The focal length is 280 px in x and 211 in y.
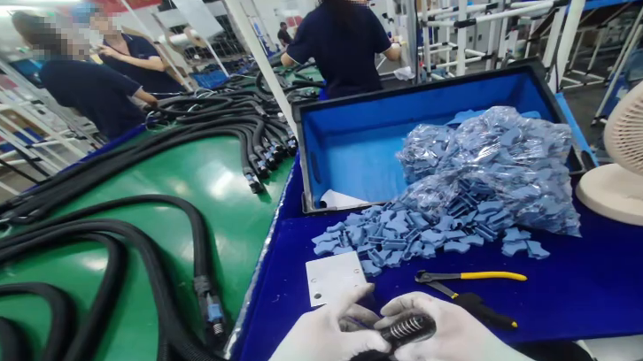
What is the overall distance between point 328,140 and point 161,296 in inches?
27.97

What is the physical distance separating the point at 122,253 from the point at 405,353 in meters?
0.86

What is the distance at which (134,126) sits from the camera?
8.225 feet

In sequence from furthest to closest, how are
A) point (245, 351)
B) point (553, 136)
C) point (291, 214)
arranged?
point (291, 214), point (553, 136), point (245, 351)

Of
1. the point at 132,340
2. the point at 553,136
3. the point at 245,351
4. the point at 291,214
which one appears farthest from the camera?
the point at 291,214

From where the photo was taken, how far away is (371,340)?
0.25m

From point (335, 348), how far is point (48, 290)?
884 mm

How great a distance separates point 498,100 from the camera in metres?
0.80

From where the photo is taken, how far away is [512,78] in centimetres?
75.2

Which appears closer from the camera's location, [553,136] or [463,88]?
[553,136]

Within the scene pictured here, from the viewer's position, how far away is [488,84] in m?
0.76

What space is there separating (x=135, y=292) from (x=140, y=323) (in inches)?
4.72

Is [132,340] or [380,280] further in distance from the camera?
[132,340]

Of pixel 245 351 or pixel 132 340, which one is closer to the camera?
pixel 245 351

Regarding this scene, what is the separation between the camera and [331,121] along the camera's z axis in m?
0.93

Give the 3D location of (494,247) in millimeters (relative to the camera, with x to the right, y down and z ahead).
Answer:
(299, 148, 420)

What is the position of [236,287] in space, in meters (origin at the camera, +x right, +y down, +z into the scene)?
(-0.182, 0.297, 0.573)

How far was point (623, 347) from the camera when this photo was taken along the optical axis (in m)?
0.70

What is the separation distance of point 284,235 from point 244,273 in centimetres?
15.4

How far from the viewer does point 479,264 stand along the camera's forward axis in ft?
1.27

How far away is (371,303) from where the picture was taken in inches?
14.54

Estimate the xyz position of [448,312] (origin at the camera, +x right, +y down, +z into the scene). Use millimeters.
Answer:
(122, 169, 226)

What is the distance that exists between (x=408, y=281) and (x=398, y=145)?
1.916 feet
